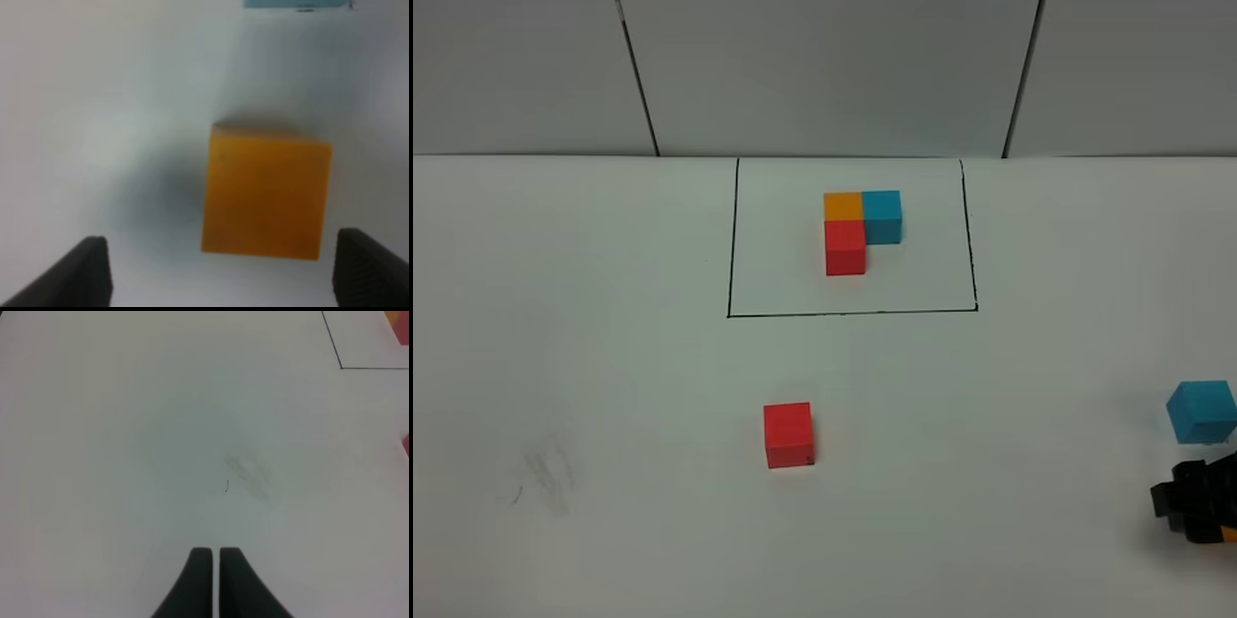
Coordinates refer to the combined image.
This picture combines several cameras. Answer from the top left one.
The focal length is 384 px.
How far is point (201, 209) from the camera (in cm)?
16.9
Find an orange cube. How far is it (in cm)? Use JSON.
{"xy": [265, 195], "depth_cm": 12.8}
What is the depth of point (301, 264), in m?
0.171
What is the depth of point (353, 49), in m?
0.159
